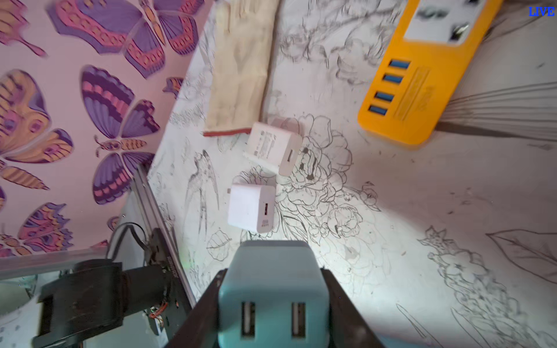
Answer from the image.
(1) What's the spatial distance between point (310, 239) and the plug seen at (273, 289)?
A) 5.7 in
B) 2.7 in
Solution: A
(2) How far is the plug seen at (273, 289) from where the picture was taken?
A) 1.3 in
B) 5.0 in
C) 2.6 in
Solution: C
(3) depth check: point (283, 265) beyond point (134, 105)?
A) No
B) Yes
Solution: A
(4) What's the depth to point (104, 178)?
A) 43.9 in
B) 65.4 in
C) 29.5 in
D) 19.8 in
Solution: D
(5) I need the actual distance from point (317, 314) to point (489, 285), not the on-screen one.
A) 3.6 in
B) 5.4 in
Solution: B
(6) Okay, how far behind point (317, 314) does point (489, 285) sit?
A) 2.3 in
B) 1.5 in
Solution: A
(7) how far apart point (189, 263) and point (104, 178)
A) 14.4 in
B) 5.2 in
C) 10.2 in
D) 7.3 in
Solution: A
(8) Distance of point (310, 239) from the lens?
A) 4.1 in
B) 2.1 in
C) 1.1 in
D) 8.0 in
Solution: D
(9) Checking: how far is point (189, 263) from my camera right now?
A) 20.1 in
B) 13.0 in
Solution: B
